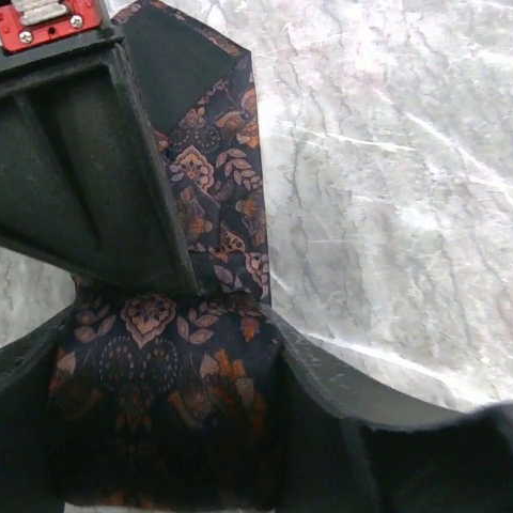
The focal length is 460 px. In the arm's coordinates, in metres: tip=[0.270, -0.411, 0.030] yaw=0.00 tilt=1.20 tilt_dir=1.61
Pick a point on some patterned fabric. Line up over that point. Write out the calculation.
Patterned fabric: pixel (164, 414)
Spot straight below the gripper: (173, 313)
Error right in the image: about 0.004 m
Error up in the image: about -0.030 m
Image right, in the arm's axes = (cos(yaw), sin(yaw)) = (cos(0.00), sin(0.00)) = (1.000, 0.000)
Image up, in the arm's axes = (-sin(yaw), cos(yaw)) = (0.000, 1.000)
Move = error right * image right + error up * image up = 0.004 * (1.000, 0.000) + (-0.030) * (0.000, 1.000) = (0.004, -0.030) m
Target = tip + move = (0.270, -0.411) + (0.004, -0.030) = (0.274, -0.441) m
Length of the move = sqrt(0.004^2 + (-0.030)^2) = 0.030 m
Lined up before the move (within 0.02 m)? 0.030 >= 0.02, so no
